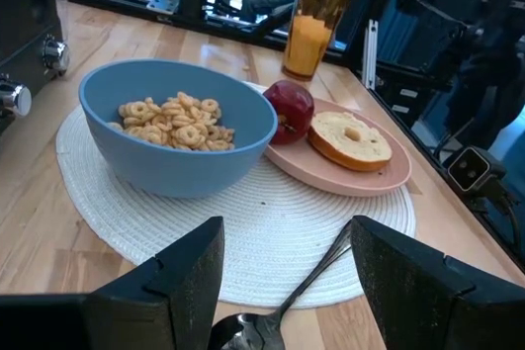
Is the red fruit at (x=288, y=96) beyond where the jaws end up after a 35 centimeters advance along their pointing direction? no
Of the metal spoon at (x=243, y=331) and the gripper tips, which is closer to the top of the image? the gripper tips
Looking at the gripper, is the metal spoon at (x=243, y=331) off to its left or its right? left
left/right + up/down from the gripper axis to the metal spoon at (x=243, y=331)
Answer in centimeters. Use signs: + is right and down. (-1.9, 8.8)
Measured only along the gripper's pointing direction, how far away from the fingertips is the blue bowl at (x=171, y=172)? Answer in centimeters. 10.7
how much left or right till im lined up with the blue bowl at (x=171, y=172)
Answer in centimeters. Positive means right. -7.0
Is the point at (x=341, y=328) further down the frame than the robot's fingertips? yes
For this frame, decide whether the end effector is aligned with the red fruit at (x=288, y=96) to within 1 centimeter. no
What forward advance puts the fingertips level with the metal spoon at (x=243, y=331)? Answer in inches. 1.7
